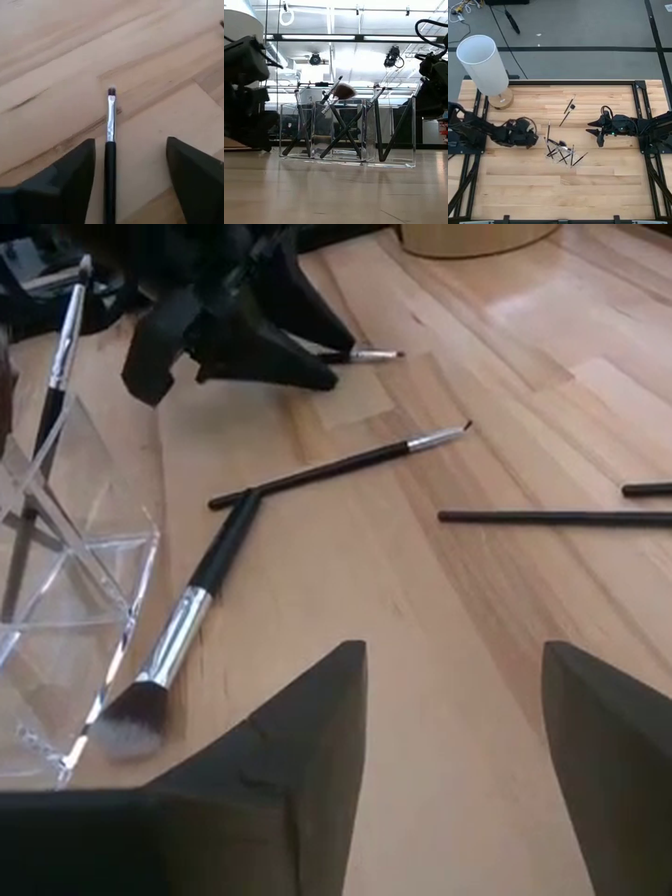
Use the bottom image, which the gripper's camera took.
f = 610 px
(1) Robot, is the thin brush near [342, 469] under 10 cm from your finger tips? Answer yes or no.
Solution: No
